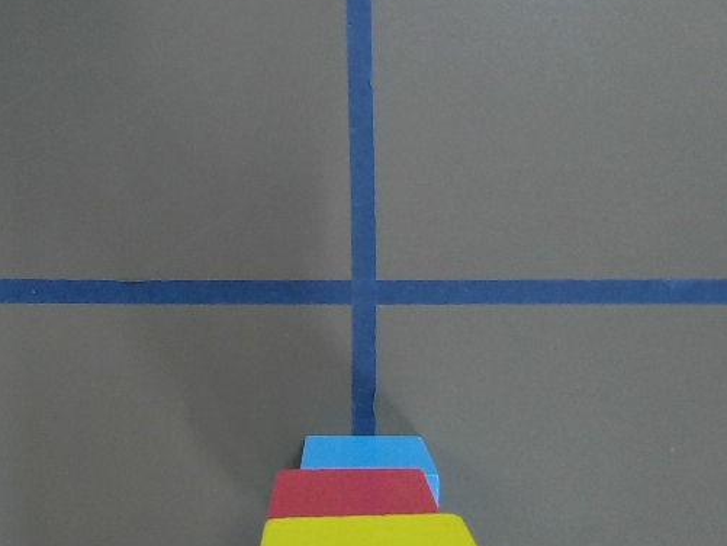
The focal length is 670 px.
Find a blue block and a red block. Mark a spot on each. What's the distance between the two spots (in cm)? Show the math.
Blue block: at (325, 450), depth: about 26.4 cm
Red block: at (305, 491), depth: about 20.7 cm
Difference across the image: about 0.7 cm
Depth difference = 26.4 - 20.7 = 5.7 cm
Distance = sqrt(difference across the image^2 + depth difference^2) = sqrt(0.7^2 + 5.7^2) = 5.7 cm
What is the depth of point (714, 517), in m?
0.278
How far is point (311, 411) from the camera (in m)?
0.280
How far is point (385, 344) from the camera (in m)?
0.277
